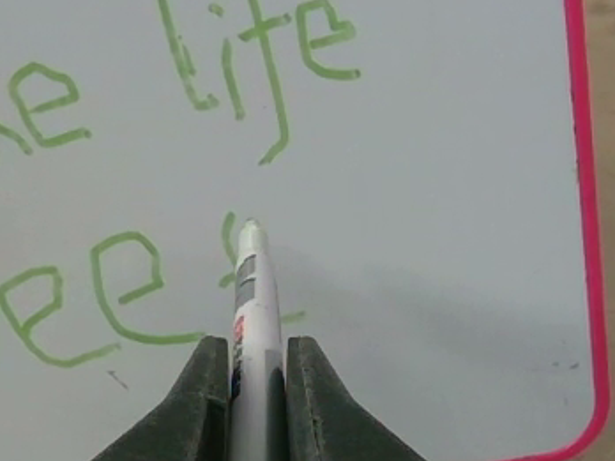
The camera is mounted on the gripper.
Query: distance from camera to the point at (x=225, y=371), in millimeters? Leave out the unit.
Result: 123
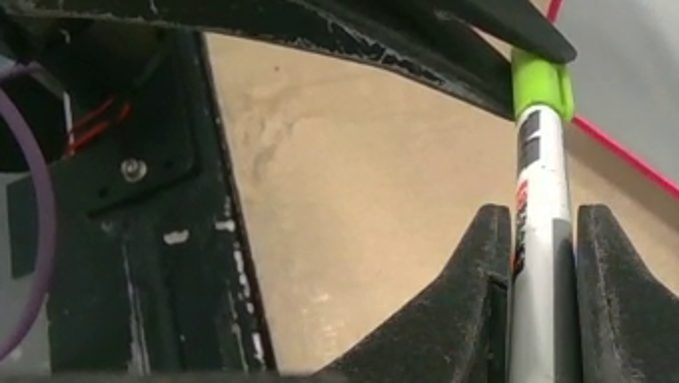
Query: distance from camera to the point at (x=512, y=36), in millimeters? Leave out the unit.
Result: 204
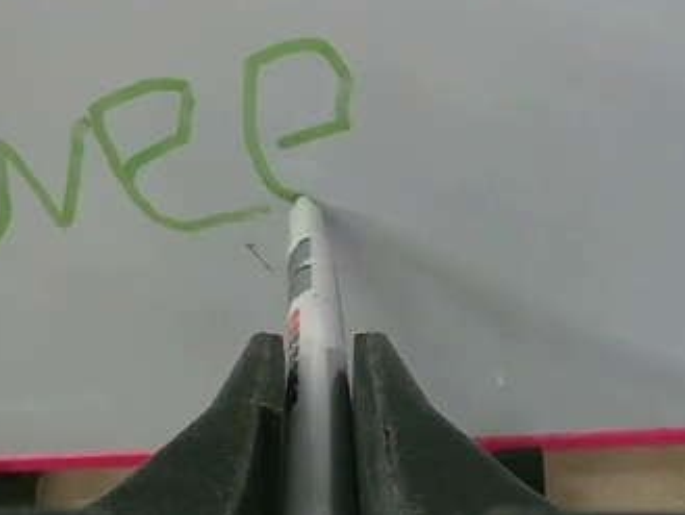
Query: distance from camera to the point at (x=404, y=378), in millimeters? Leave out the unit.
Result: 120
